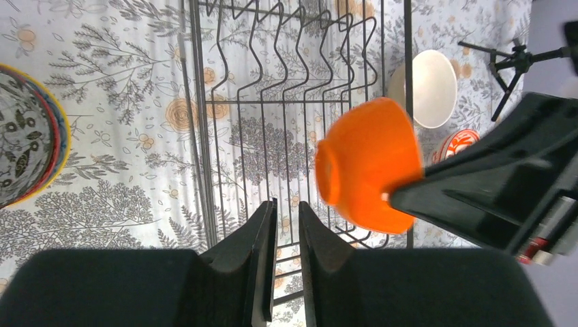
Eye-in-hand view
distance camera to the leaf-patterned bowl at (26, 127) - 25.0 cm.
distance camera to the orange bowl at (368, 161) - 20.6 cm.
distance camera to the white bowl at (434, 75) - 47.5 cm.
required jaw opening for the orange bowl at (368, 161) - 8.1 cm.
